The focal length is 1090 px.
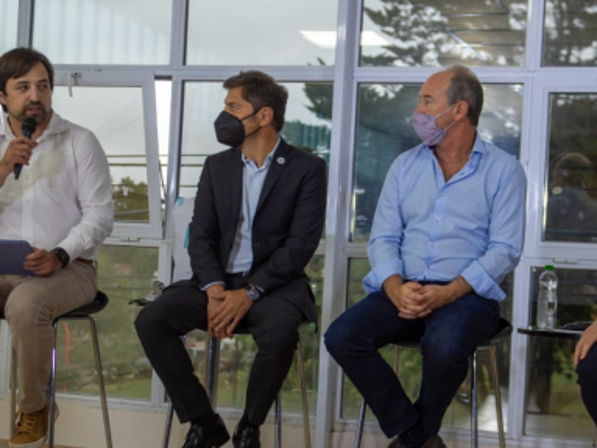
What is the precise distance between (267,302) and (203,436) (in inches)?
18.7

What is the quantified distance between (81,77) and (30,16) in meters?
0.43

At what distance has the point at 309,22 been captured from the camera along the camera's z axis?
490cm

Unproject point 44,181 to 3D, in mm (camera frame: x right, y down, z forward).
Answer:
(-921, -152, 4022)

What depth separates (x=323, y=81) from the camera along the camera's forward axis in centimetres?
483

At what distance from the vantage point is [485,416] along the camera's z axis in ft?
14.8

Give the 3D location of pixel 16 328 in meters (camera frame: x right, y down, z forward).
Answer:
(-0.92, 0.34, 3.62)

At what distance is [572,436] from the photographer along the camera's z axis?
4.34 meters

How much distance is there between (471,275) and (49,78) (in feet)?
5.74

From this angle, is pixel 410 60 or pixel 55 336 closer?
pixel 55 336

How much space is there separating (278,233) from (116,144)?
162 cm

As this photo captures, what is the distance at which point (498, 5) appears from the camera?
460cm

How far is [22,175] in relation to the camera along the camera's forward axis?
4.05 meters

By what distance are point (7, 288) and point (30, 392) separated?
415 mm

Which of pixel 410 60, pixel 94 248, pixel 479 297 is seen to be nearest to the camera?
pixel 479 297

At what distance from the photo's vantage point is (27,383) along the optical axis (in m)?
3.63

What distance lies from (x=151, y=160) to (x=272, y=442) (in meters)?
1.39

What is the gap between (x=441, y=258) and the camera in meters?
3.51

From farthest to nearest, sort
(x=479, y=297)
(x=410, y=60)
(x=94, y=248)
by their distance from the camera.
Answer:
(x=410, y=60)
(x=94, y=248)
(x=479, y=297)

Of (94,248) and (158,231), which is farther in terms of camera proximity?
(158,231)

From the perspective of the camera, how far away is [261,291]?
3.58 metres

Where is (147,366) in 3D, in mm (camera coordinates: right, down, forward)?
(-692, 650, 5017)
